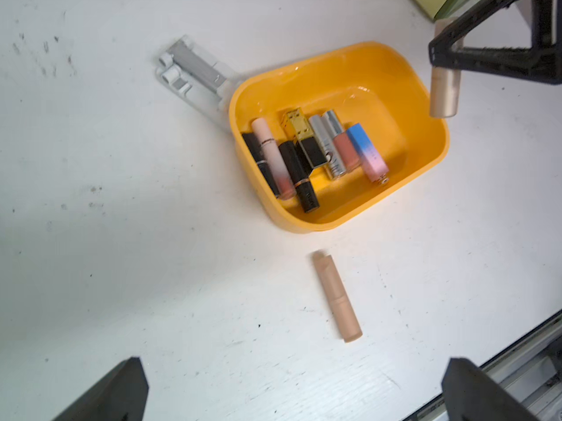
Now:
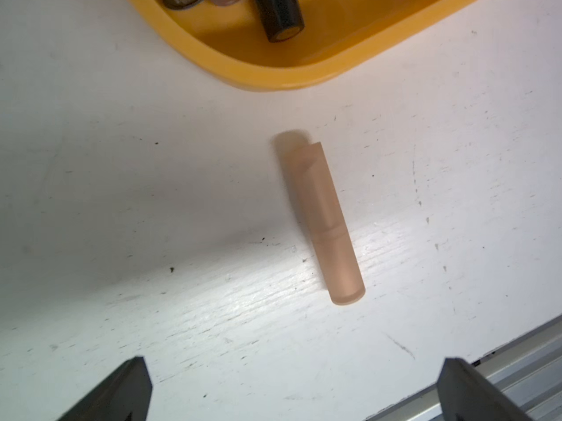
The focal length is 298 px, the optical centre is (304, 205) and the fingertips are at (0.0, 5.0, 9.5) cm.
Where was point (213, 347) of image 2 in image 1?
[280, 376]
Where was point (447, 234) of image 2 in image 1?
[403, 304]
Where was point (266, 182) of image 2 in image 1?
[306, 277]
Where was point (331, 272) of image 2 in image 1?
[342, 322]
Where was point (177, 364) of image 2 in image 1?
[260, 387]
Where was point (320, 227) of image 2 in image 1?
[333, 297]
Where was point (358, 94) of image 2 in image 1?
[346, 233]
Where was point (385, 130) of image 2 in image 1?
[361, 249]
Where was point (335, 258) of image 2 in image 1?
[342, 314]
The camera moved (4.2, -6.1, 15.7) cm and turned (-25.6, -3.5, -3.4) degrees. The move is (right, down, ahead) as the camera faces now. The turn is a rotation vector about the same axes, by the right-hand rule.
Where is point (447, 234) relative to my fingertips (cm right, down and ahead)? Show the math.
Match in image 1: (403, 304)
Lens distortion: small, but non-square pixels can throw off triangulation
Depth by eye: about 19.5 cm
Right of the camera: about 9.3 cm
Down from the camera: about 1.7 cm
Offset = (right, down, depth) - fingertips = (9.3, 1.7, 19.5) - (0.0, 5.0, 9.5) = (9.3, -3.3, 10.0) cm
Would the fingertips close on that exact spot? no
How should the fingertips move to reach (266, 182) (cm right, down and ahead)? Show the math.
Match in image 1: (306, 277)
Lens distortion: small
Without the rotation = (306, 277) rotated by (25.6, 3.5, 3.4) degrees = (324, 142)
Shift in x = 324 - 266 = 58 px
Pixels from centre = 324 - 304 = 20 px
Depth = (focal length * move right - pixels from centre * move ahead) / shift = (298 * 4.2 - 20 * 15.7) / 58 = (1251.6 - 314) / 58 = 937.6 / 58 = 16.2 cm
Right of the camera = (x - centre x) * depth / focal length = (266 - 304) * 16.2 / 298 = -2.1 cm
Down from the camera = (y - centre y) * depth / focal length = (182 - 205) * 16.2 / 298 = -1.3 cm
Offset = (right, down, depth) - fingertips = (-2.1, -1.3, 16.2) - (0.0, 5.0, 9.5) = (-2.1, -6.3, 6.7) cm
Would the fingertips close on that exact spot? no
